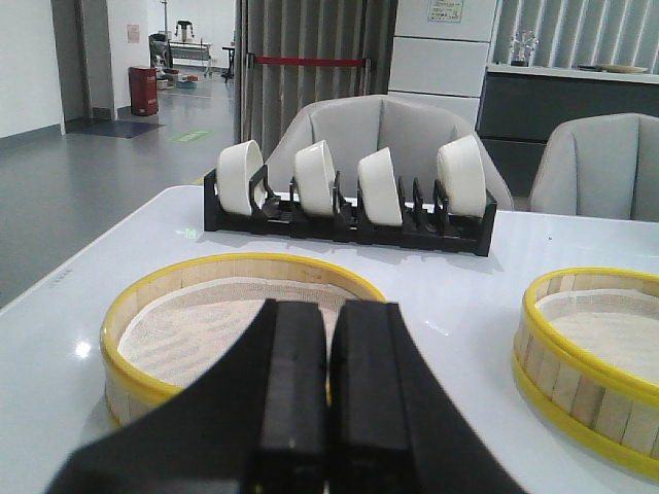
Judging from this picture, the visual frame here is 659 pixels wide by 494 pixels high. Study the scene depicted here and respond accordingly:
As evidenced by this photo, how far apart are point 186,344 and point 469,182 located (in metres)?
0.430

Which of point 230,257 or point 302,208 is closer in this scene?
point 230,257

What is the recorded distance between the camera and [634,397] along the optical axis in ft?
1.102

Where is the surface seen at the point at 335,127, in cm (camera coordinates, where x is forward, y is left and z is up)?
(102.3, -1.0, 19.7)

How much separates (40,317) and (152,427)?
490 millimetres

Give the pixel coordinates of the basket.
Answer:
(602, 360)

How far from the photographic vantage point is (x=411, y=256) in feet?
2.230

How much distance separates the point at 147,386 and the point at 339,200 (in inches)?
19.67

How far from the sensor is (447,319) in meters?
0.531

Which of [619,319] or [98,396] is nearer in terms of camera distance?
[98,396]

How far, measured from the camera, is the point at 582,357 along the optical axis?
1.183 ft

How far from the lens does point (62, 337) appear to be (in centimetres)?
46.0

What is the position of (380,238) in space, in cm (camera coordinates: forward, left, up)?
(70.3, -7.0, -2.0)

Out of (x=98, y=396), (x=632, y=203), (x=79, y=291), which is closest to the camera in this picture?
(x=98, y=396)

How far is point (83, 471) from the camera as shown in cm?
6.0

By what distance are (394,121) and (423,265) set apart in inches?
18.07

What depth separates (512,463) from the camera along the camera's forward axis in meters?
0.352

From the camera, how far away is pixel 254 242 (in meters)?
0.694
